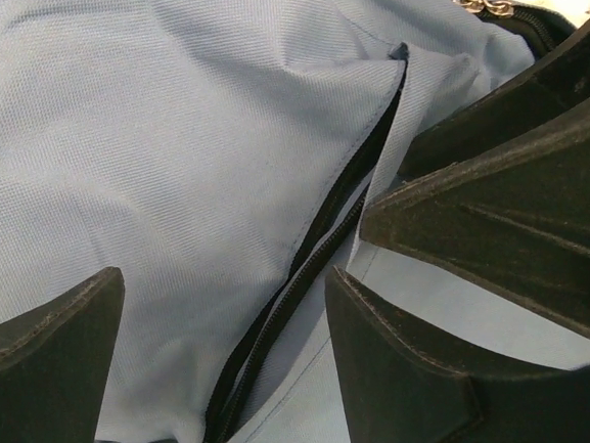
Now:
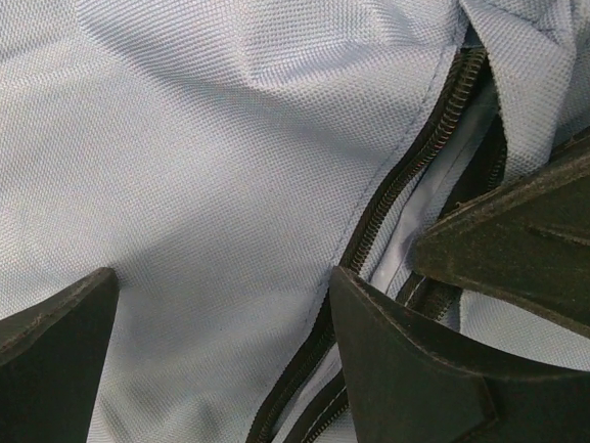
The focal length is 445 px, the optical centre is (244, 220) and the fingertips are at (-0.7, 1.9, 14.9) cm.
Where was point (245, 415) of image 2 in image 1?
[218, 354]
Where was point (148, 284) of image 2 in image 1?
[158, 227]
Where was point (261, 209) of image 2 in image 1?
[258, 176]
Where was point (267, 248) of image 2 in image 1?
[258, 207]
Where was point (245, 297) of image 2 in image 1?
[233, 246]
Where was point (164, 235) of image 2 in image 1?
[178, 186]
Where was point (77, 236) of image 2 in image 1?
[103, 173]
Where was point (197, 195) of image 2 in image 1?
[210, 159]
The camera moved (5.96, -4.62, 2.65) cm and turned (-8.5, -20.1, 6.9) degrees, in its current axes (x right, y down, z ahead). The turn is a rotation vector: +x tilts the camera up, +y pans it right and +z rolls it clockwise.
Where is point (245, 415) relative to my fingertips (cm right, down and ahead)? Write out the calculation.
Match in image 1: (218, 354)
Lens distortion: small
With the camera's turn undone = (218, 354) rotated by (8.5, 20.1, -6.9) degrees = (389, 281)
Shift in x = 389 - 245 = 144 px
Pixels from centre = 389 - 244 = 145 px
Depth = (focal length * move right - pixels from centre * move ahead) / shift = (445 * 5.96 - 145 * 2.65) / 144 = (2652.2 - 384.25) / 144 = 2267.95 / 144 = 15.7 cm
Right of the camera = (x - centre x) * depth / focal length = (245 - 244) * 15.7 / 445 = 0.0 cm
Down from the camera = (y - centre y) * depth / focal length = (415 - 220) * 15.7 / 445 = 6.9 cm
Offset = (right, down, depth) - fingertips = (0.0, 6.9, 15.7) - (-0.7, 1.9, 14.9) = (0.7, 5.0, 0.8) cm
Would the fingertips close on that exact spot? no
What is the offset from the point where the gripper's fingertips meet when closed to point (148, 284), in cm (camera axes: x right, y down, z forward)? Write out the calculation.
Match in image 1: (158, 227)
Lens distortion: small
With the camera's turn undone = (158, 227) rotated by (8.5, 20.1, -6.9) degrees = (313, 161)
Shift in x = 313 - 148 = 165 px
Pixels from centre = 313 - 244 = 69 px
Depth = (focal length * move right - pixels from centre * move ahead) / shift = (445 * 5.96 - 69 * 2.65) / 165 = (2652.2 - 182.85) / 165 = 2469.35 / 165 = 15.0 cm
Right of the camera = (x - centre x) * depth / focal length = (148 - 244) * 15.0 / 445 = -3.2 cm
Down from the camera = (y - centre y) * depth / focal length = (284 - 220) * 15.0 / 445 = 2.2 cm
Offset = (right, down, depth) - fingertips = (-3.2, 2.2, 15.0) - (-0.7, 1.9, 14.9) = (-2.5, 0.3, 0.1) cm
Would the fingertips close on that exact spot? maybe
